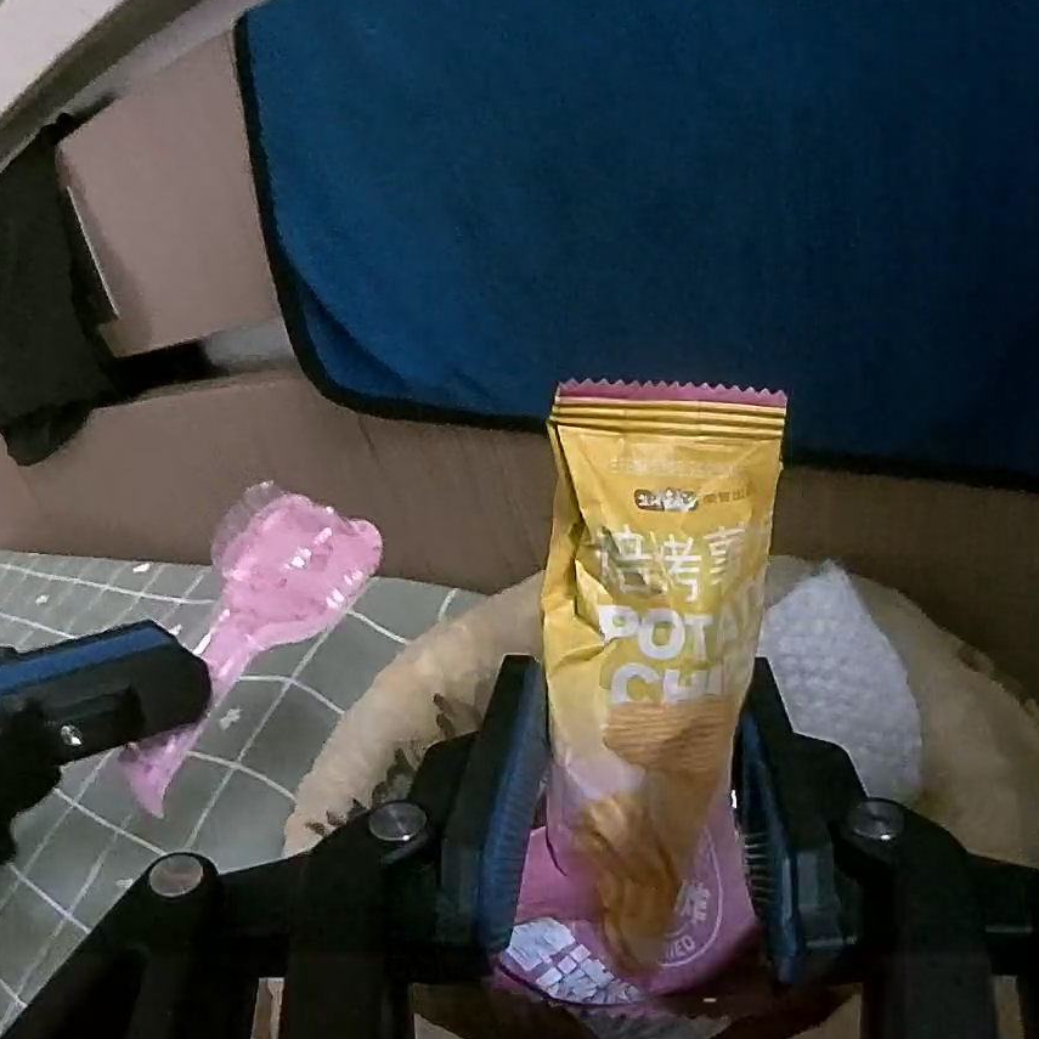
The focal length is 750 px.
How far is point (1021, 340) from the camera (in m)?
0.20
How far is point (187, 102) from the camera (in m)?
0.24
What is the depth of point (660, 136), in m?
0.20
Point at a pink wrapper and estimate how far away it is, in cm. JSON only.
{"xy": [281, 586], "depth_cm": 17.1}
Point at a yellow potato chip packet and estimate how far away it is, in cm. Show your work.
Location: (658, 586)
Edge pixels: (545, 673), (747, 688)
Apparent size = sqrt((747 - 545)^2 + (688 - 673)^2) = 203 px
Real size ≈ 2.8 cm
Depth = focal length * real size / apparent size = 750 * 2.8 / 203 = 10.3 cm
